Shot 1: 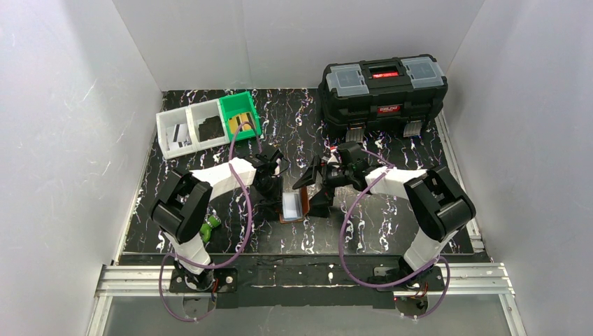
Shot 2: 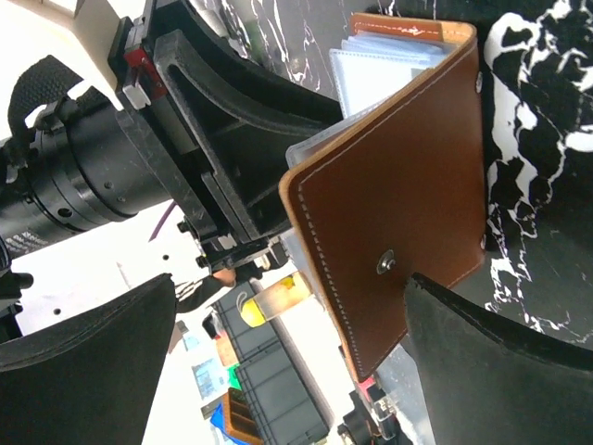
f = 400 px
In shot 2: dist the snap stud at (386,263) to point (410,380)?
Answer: Best guess: 41.4 centimetres.
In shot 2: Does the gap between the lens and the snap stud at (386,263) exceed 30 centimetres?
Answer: No
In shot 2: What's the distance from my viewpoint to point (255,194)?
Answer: It's roughly 19.2 centimetres from the lens.
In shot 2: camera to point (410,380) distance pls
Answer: 49.1 centimetres, roughly.
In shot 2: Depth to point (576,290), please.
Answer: About 14.6 centimetres.
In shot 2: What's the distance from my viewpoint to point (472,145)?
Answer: 14.4 centimetres.
